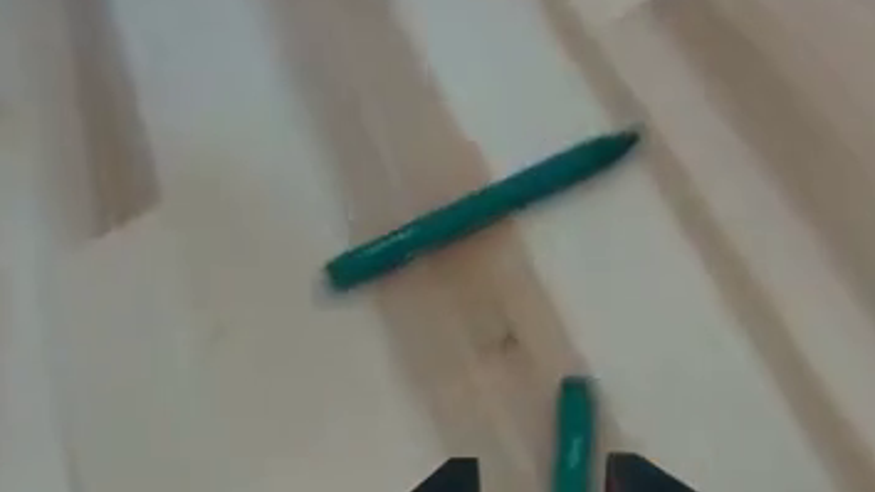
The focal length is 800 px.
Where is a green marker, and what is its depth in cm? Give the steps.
Pixel: (463, 216)
Edge pixels: (330, 278), (640, 135)
Apparent size = sqrt((640 - 330)^2 + (278 - 135)^2) = 341 px
Actual size ≈ 8.8 cm
Depth = focal length * actual size / apparent size = 800 * 8.8 / 341 = 20.6 cm
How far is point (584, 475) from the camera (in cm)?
17.3
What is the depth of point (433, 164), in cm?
21.8
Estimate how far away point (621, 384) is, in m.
0.184
